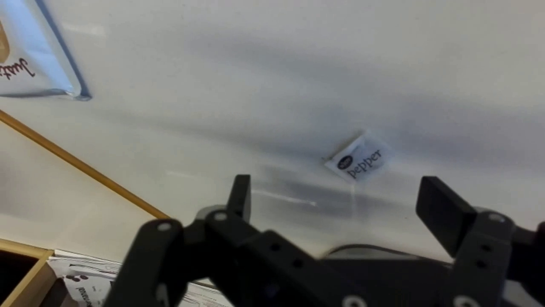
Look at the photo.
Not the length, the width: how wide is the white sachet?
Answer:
1.4 inches
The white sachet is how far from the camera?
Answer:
7.6 inches
